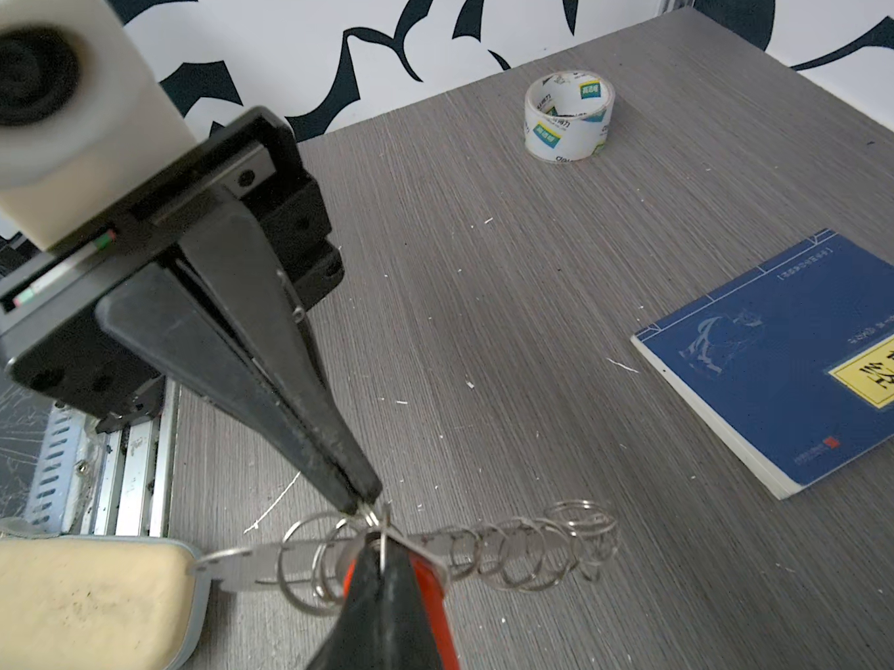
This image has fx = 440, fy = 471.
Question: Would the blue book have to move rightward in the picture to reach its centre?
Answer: no

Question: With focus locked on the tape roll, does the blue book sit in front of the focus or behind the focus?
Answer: in front of the focus

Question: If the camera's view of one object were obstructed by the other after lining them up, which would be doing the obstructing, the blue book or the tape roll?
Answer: the blue book

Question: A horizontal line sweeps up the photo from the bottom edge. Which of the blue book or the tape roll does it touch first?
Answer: the blue book

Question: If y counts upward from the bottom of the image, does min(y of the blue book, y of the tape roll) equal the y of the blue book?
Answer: yes

